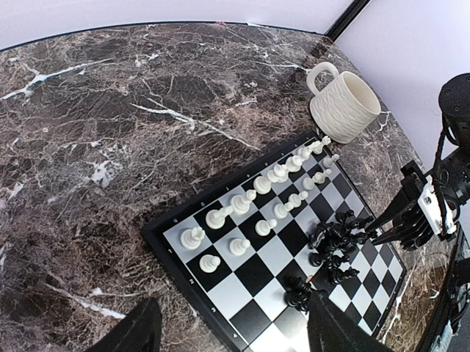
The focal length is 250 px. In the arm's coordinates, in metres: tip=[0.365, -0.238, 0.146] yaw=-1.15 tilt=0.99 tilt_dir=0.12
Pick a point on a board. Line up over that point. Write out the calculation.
Board: at (239, 298)
Where the gripper would land: (172, 306)
Error right in the image ≈ 0.056 m
Error up in the image ≈ 0.009 m
Image right, in the arm's axes = (cos(yaw), sin(yaw)) = (cos(-1.15), sin(-1.15)) = (0.408, -0.913)
Image up, in the arm's axes = (-sin(yaw), cos(yaw)) = (0.913, 0.408)
Move = error right × image right + error up × image up = 0.056 × (0.408, -0.913) + 0.009 × (0.913, 0.408) = (0.031, -0.047) m
New position = tip + move = (0.365, -0.238) + (0.031, -0.047) = (0.396, -0.285) m
Length of the move = √(0.031² + (-0.047)²) = 0.056 m
Lined up before moving (within 0.02 m)? 0.056 ≥ 0.02, so no
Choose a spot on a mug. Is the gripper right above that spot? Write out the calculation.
Mug: at (345, 106)
Where the gripper would land: (172, 306)
Error right in the image ≈ 0.216 m
Error up in the image ≈ 0.260 m
Image right, in the arm's axes = (cos(yaw), sin(yaw)) = (cos(-1.15), sin(-1.15)) = (0.408, -0.913)
Image up, in the arm's axes = (-sin(yaw), cos(yaw)) = (0.913, 0.408)
Move = error right × image right + error up × image up = 0.216 × (0.408, -0.913) + 0.260 × (0.913, 0.408) = (0.326, -0.091) m
New position = tip + move = (0.365, -0.238) + (0.326, -0.091) = (0.691, -0.329) m
Length of the move = √(0.326² + (-0.091)²) = 0.338 m
Lined up (within 0.02 m)? 0.338 ≥ 0.02, so no
